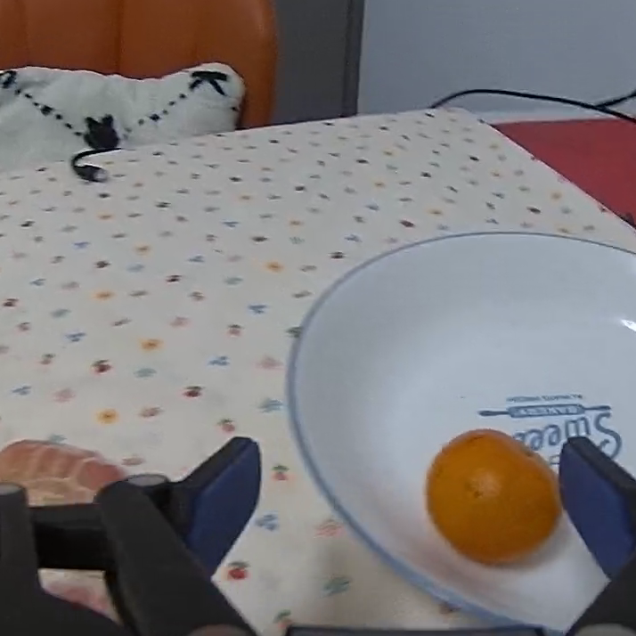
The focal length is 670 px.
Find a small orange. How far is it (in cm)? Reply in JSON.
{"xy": [492, 495], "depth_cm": 18.4}
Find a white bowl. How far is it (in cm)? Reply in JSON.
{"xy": [536, 338], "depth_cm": 29.4}
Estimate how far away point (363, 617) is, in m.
0.185
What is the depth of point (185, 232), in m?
0.366
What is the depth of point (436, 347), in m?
0.279
